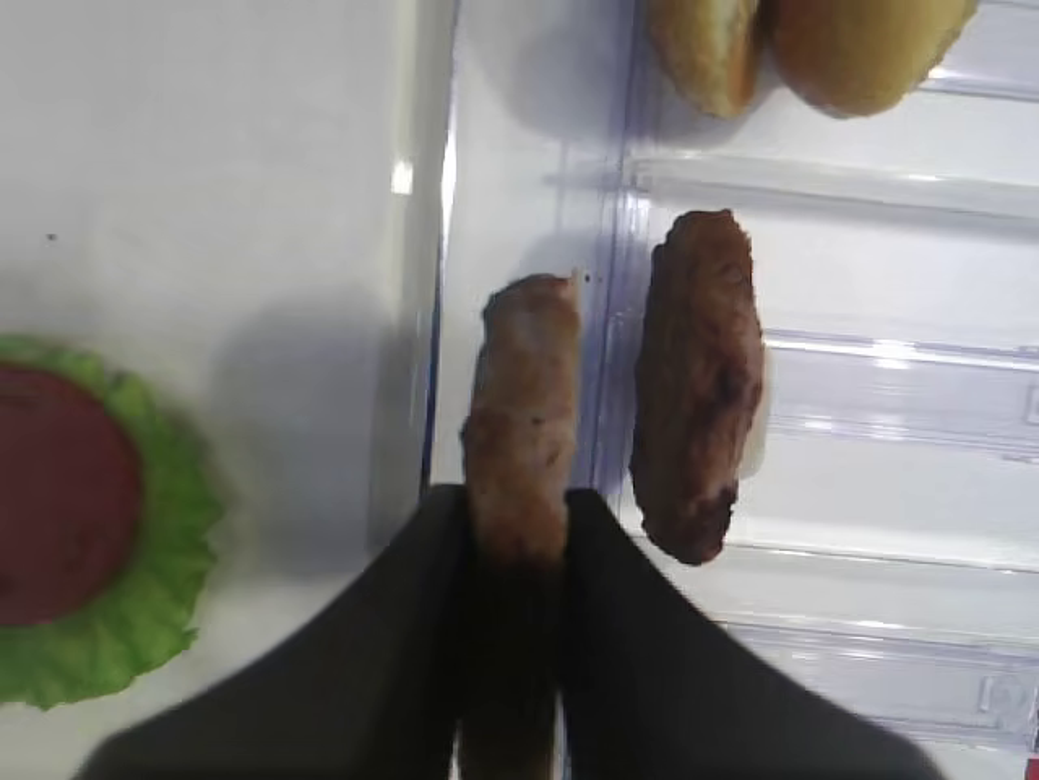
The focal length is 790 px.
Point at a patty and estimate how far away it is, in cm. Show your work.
Pixel: (70, 463)
Opposite edges: (71, 384), (71, 611)
Span in pixels = 611 - 384 = 227 px
True span ≈ 6.9 cm
Depth = focal length · true span / span in pixels = 790 · 6.9 / 227 = 24.0 cm
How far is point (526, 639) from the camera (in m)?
0.104
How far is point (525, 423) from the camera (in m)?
0.102
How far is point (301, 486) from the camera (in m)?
0.265
